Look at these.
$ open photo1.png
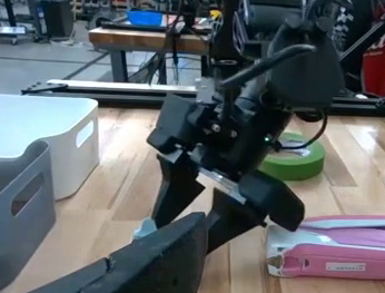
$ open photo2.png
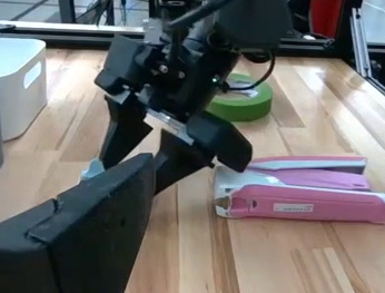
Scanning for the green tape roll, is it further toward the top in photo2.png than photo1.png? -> yes
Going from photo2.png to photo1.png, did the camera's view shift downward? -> no
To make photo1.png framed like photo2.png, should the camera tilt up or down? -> down
